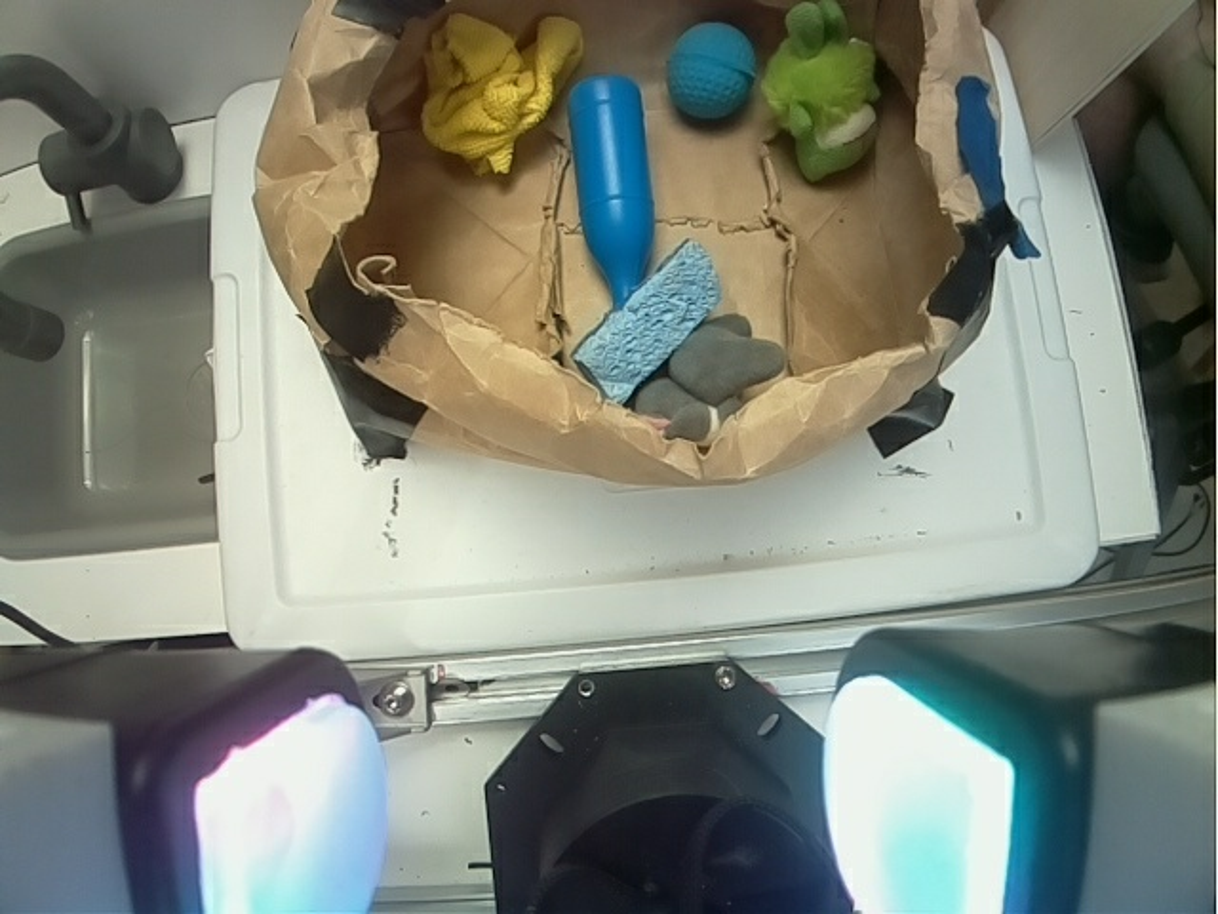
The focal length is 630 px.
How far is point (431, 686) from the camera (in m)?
0.283
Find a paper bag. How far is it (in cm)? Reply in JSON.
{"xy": [455, 393], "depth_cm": 17.2}
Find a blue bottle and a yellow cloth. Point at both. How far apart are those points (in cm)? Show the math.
Blue bottle: pixel (613, 174), depth: about 26.2 cm
Yellow cloth: pixel (499, 86), depth: about 26.1 cm
Difference across the image: about 6.2 cm
Depth difference = 26.2 - 26.1 = 0.1 cm
Total distance = sqrt(difference across the image^2 + depth difference^2) = sqrt(6.2^2 + 0.1^2) = 6.2 cm
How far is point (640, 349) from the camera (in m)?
0.252
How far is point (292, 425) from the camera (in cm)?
29.4
